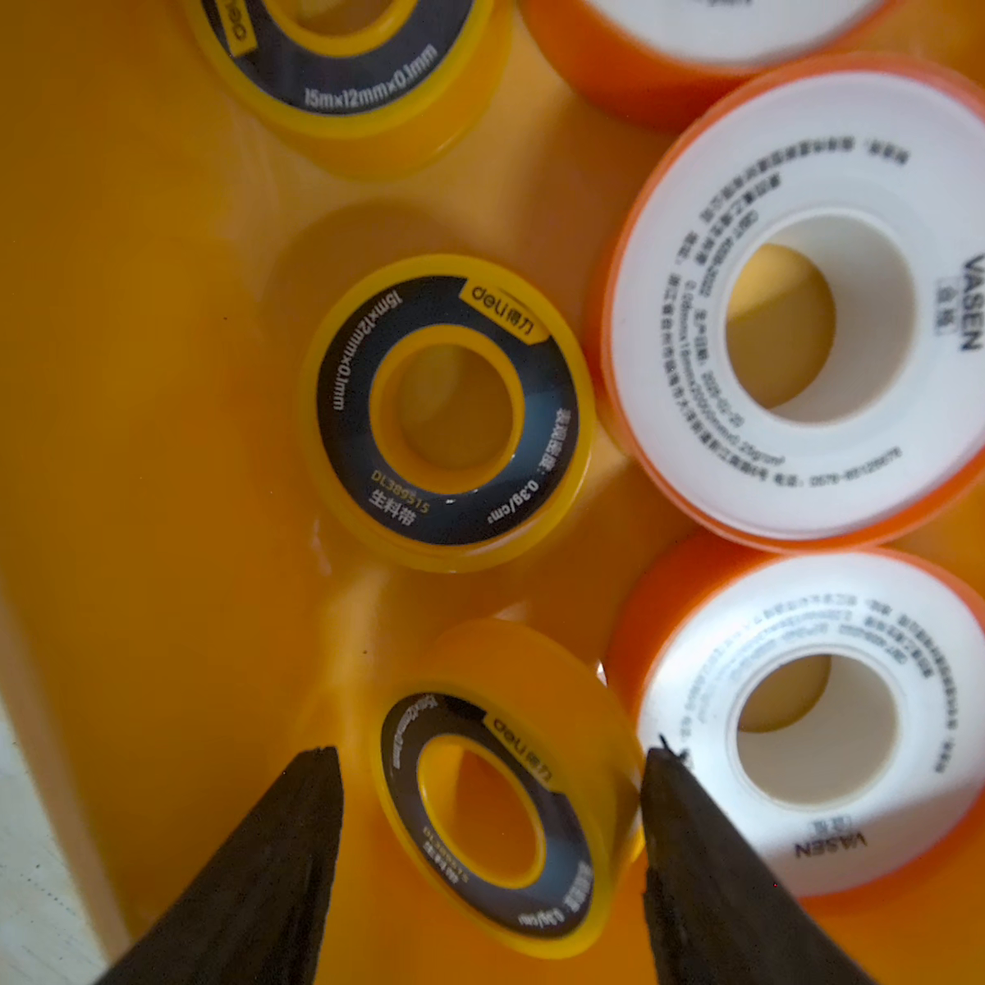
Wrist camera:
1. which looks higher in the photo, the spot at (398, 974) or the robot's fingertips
In the photo, the robot's fingertips appear higher than the spot at (398, 974).
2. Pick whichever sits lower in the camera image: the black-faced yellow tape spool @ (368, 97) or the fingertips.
In the camera image, the fingertips appear lower than the black-faced yellow tape spool @ (368, 97).
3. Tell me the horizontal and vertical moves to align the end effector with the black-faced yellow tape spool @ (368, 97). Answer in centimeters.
1.8 centimeters left and 9.9 centimeters up, then it's aligned.
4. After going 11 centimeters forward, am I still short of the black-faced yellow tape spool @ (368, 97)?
No.
